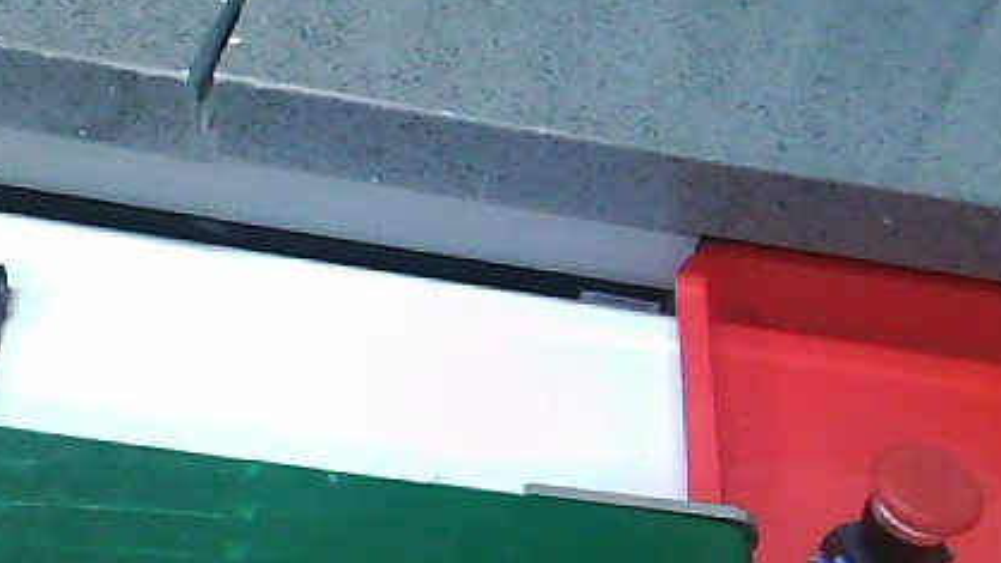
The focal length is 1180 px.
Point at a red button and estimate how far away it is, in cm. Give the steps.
Location: (925, 492)
Opposite edges: (872, 494), (980, 494)
Size in the image = 980 - 872 = 108 px
Actual size ≈ 3.5 cm
Depth = focal length * actual size / size in the image = 1180 * 3.5 / 108 = 38.2 cm
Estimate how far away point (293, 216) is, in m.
0.546
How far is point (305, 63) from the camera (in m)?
0.494
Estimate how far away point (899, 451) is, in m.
0.410
